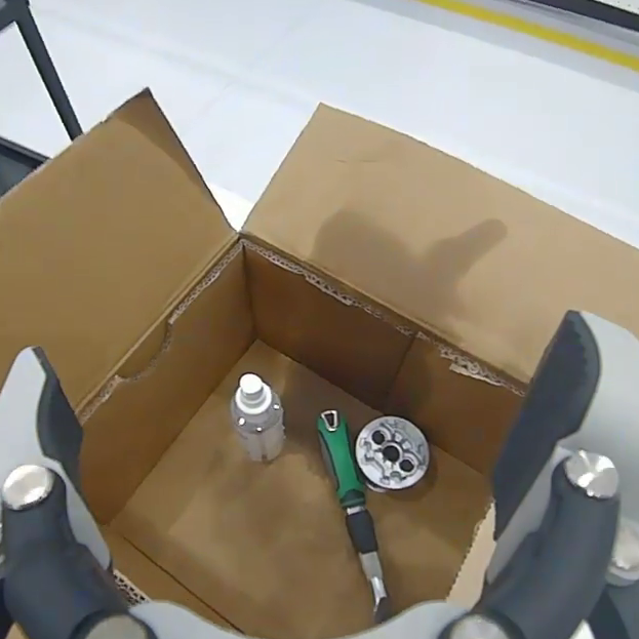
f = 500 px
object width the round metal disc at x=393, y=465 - 5.8 cm
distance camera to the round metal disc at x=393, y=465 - 38.4 cm
